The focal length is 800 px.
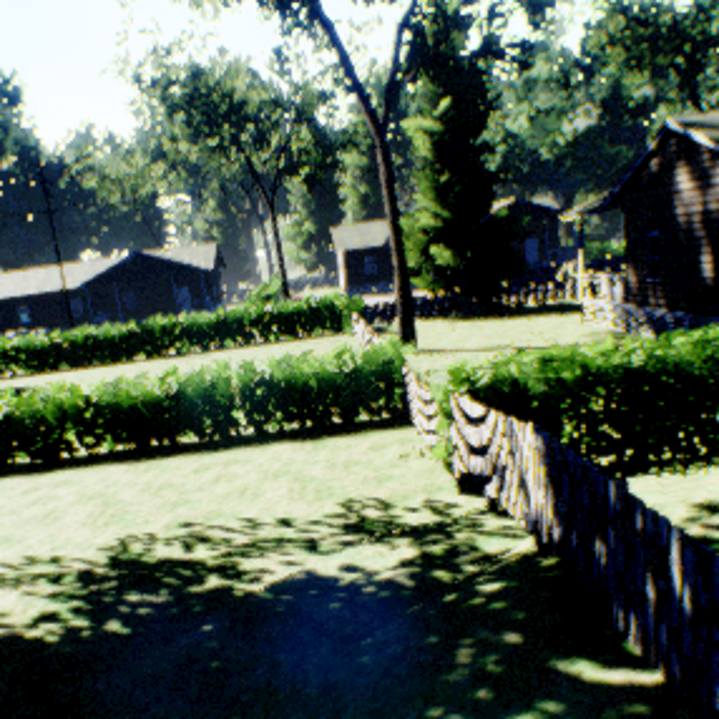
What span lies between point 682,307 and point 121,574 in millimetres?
20997

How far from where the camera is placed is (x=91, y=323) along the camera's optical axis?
74.3 meters

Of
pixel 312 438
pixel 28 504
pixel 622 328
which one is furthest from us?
pixel 622 328

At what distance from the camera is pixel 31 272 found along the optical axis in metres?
77.6

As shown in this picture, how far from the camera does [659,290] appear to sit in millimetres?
28575

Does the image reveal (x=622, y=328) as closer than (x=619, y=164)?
Yes

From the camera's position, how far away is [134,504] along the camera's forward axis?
15626 millimetres

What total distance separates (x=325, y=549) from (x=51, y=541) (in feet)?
17.5

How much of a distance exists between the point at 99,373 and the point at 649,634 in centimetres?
3856

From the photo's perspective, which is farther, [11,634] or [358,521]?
[358,521]

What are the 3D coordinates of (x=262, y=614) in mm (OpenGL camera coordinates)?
(-1115, -2948, -8886)

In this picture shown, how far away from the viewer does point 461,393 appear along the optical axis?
13.9m

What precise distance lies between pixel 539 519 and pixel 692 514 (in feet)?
5.83

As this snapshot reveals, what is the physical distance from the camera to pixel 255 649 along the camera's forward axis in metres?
7.94

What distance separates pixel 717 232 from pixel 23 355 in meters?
36.4

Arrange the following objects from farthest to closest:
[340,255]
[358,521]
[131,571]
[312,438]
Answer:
[340,255] → [312,438] → [358,521] → [131,571]

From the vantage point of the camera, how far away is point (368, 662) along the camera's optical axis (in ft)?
22.8

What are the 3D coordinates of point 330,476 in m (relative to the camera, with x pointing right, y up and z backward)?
(-0.61, -2.41, -16.15)

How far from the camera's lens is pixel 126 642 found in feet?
30.7

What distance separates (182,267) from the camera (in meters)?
69.5

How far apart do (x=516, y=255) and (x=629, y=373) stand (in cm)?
3343

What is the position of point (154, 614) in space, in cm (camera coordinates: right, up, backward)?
(-273, -340, -1014)

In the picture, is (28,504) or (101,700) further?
(28,504)
